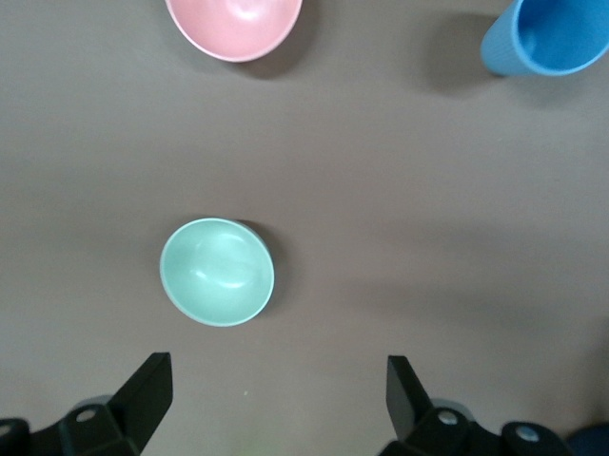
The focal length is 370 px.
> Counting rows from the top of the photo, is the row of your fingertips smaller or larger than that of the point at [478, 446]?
The row number is smaller for the fingertips.
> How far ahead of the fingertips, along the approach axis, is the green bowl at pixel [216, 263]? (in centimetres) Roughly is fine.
In the gripper's forward direction, the gap from the tips to the green bowl at pixel [216, 263] measures 31 centimetres.
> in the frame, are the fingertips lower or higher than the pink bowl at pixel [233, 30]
The fingertips are lower in the frame.
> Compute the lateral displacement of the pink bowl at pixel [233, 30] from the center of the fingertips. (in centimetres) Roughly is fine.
The arm's lateral step to align the jaws with the pink bowl at pixel [233, 30] is 7 centimetres left.
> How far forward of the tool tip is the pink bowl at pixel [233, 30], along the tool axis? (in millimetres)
Looking down the gripper's axis, the fingertips are behind the pink bowl at pixel [233, 30] by 260 millimetres.
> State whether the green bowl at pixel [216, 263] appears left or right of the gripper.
Relative to my fingers, the green bowl at pixel [216, 263] is on my left.
